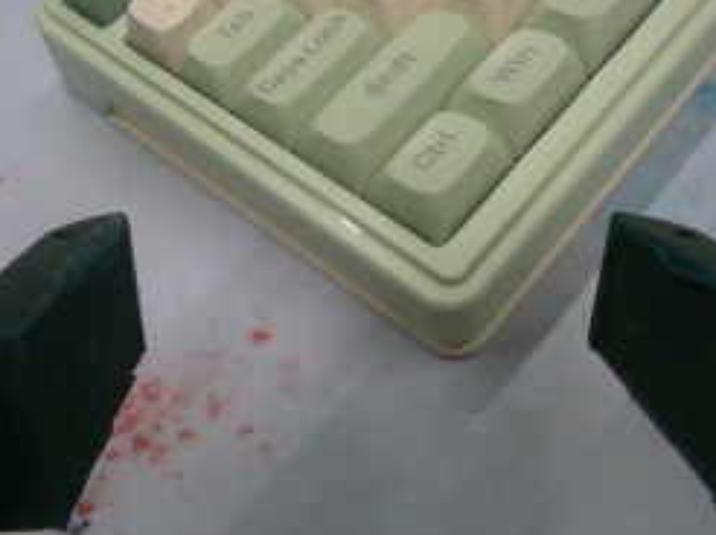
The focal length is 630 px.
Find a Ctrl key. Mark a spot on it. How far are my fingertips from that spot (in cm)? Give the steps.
Where the fingertips would meet: at (363, 267), depth: about 10.8 cm
Ctrl key: at (440, 173), depth: about 11.0 cm
Forward = object depth - fingertip depth = 11.0 - 10.8 = 0.2 cm
Right of the fingertips: about 1.4 cm
Down from the fingertips: about -1.7 cm
Total distance = sqrt(forward^2 + right^2 + down^2) = sqrt(0.2^2 + 1.4^2 + (-1.7)^2) = 2.2 cm
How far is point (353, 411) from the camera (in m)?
0.126
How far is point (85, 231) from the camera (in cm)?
9.6
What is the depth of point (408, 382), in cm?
12.6
